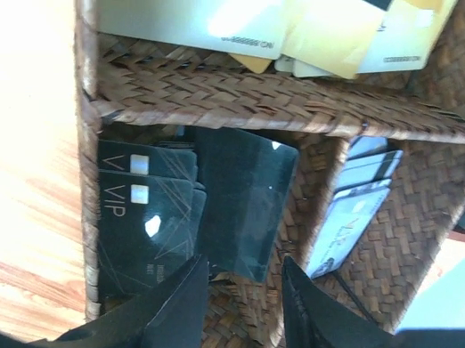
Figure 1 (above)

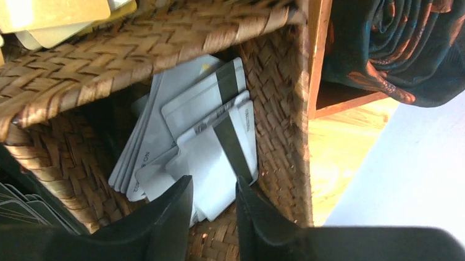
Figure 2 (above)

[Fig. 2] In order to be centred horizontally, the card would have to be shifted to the right.
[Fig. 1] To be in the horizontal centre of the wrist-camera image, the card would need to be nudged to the left.
